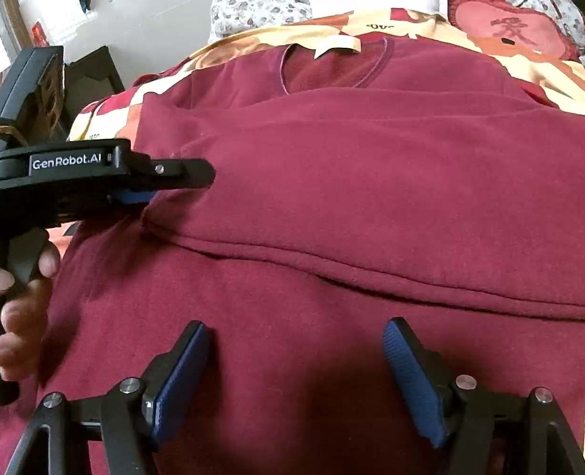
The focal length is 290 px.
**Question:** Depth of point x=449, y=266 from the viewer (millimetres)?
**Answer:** 100 mm.

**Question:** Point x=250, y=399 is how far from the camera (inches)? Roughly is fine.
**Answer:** 4 in.

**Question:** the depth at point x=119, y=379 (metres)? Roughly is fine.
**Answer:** 0.11 m.

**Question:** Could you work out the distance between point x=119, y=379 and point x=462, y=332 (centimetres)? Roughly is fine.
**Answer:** 16 cm.

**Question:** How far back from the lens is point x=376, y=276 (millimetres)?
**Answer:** 111 mm.

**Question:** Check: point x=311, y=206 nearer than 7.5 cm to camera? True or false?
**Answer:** False.

